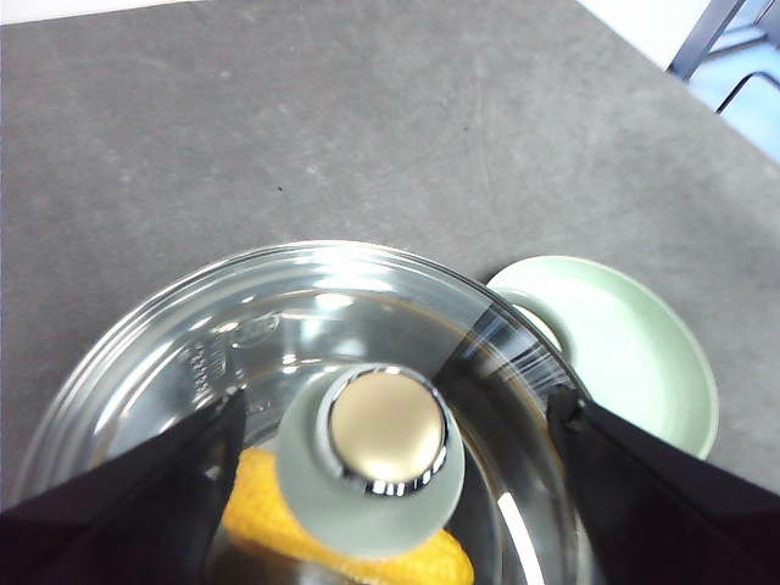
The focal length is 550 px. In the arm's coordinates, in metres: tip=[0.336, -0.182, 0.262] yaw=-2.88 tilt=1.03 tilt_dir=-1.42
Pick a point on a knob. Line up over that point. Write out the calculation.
Knob: pixel (383, 457)
Spot straight below the gripper: (357, 529)
Gap right in the picture ~ 0.004 m
Gap up in the picture ~ 0.015 m
Picture right, in the arm's axes = (cos(yaw), sin(yaw)) = (cos(-2.88), sin(-2.88)) = (-0.966, -0.259)
Picture up, in the arm's axes = (-sin(yaw), cos(yaw)) = (0.259, -0.966)
Move = gap right * picture right + gap up * picture up = 0.004 * (-0.966, -0.259) + 0.015 * (0.259, -0.966) = (0.000, -0.016) m
Target = tip + move = (0.336, -0.182) + (0.000, -0.016) = (0.336, -0.198) m
Distance to move = sqrt(0.000**2 + (-0.016)**2) = 0.016 m
Lined up before the move (within 0.02 m)? 0.016 < 0.02, so yes
